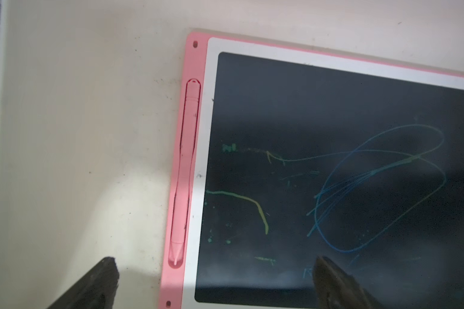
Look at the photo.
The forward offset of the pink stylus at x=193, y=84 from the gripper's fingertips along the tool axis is 0.079 metres.
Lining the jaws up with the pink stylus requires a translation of 0.011 metres to the left and 0.064 metres up.
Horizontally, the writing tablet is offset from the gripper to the right.
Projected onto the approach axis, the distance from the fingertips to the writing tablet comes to 0.061 metres.
